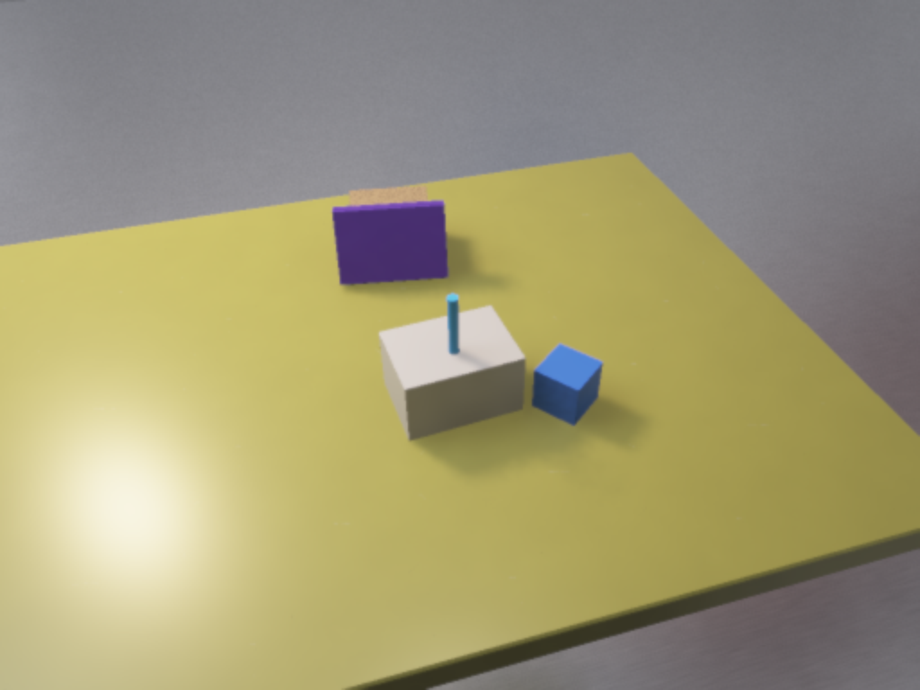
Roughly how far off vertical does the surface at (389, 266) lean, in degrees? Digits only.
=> 16
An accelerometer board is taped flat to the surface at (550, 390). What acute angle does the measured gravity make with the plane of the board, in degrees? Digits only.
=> 0
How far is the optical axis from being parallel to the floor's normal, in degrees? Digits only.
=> 49
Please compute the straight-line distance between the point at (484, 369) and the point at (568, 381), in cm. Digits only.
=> 7.2
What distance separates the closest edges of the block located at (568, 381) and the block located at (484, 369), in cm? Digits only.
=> 0.9
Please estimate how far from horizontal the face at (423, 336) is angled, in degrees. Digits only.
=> 0
